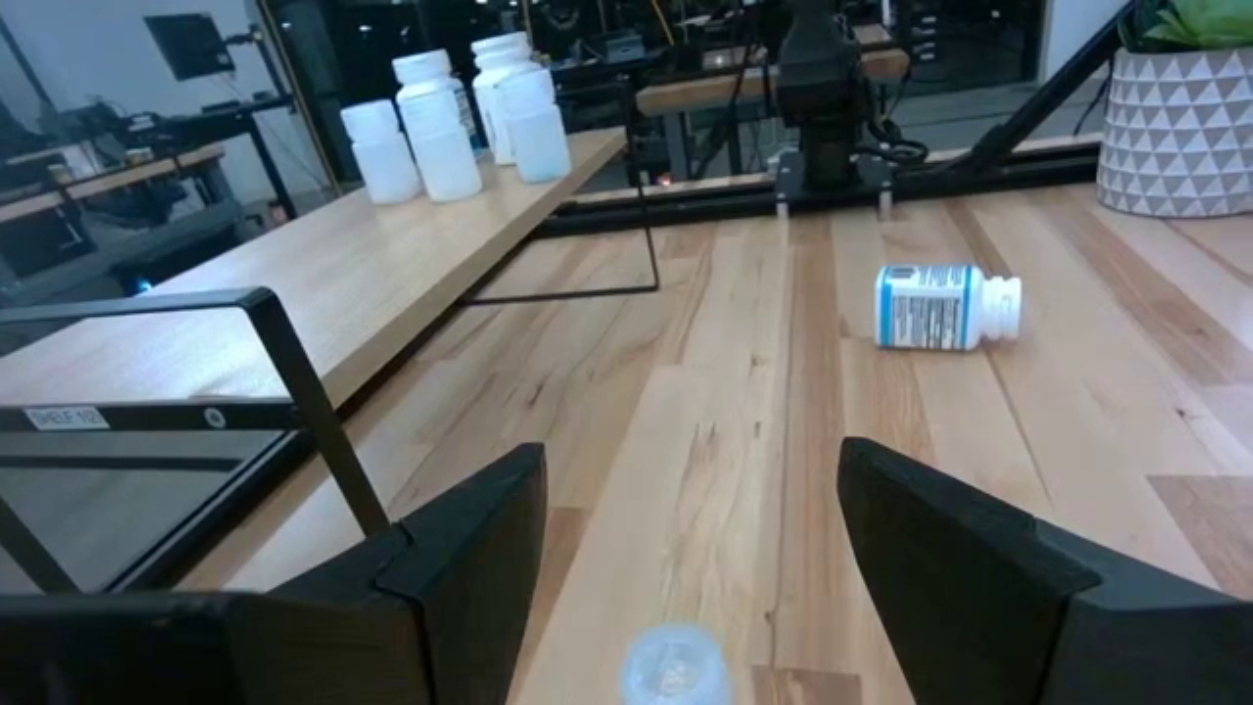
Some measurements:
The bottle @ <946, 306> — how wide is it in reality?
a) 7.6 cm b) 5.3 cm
b)
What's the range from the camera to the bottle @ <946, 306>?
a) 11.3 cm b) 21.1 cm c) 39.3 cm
c)
